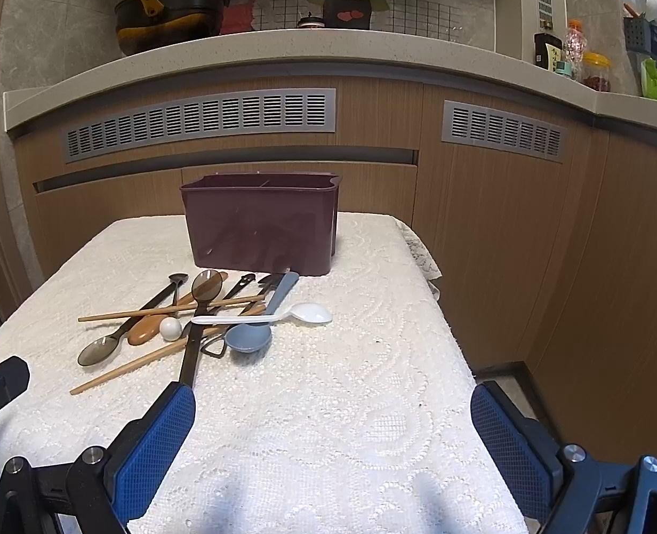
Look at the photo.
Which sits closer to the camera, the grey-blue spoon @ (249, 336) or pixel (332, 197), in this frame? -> The grey-blue spoon @ (249, 336)
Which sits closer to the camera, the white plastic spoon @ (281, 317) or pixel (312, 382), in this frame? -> Pixel (312, 382)
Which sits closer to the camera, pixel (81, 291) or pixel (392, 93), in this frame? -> Pixel (81, 291)
